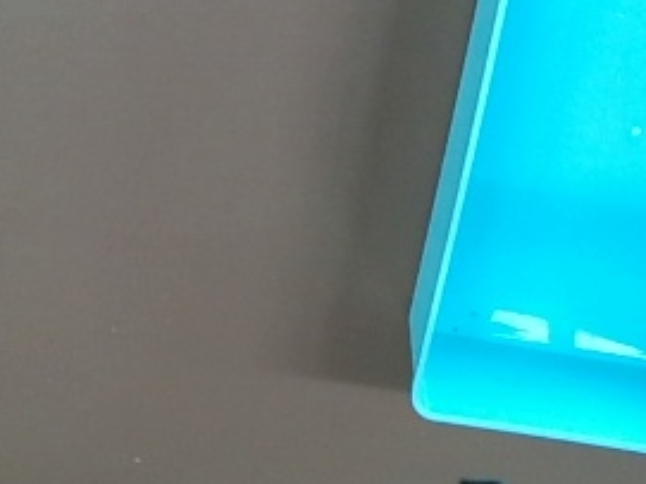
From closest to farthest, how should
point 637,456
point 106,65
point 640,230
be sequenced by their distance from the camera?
point 106,65 → point 640,230 → point 637,456

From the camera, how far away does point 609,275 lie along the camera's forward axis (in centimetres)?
60.7

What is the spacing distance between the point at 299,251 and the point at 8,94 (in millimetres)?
209

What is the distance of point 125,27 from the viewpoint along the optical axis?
54.9 centimetres

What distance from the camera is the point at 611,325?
618mm

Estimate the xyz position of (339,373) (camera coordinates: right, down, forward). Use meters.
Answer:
(0.010, 0.086, 0.624)

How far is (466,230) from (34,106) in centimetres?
28.3

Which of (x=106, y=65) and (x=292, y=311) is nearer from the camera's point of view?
(x=106, y=65)

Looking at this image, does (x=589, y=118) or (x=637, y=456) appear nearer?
(x=589, y=118)

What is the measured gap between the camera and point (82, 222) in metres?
0.59

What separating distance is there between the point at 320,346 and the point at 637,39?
27.6 centimetres

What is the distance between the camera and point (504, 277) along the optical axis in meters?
0.61

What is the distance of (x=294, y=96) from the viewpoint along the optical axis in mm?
566

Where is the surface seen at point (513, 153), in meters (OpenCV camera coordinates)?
(0.118, -0.056, 0.581)

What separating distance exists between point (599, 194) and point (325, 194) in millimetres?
172

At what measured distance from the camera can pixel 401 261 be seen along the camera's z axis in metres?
0.60

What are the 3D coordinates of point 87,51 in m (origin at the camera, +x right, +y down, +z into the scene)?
(-0.146, -0.118, 0.553)

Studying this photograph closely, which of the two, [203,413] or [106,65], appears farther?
[203,413]

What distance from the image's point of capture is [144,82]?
56.0 cm

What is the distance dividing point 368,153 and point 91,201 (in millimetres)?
178

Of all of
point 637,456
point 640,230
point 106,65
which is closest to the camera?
point 106,65

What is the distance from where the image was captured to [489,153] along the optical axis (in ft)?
1.91

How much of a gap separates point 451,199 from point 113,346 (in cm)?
25.3
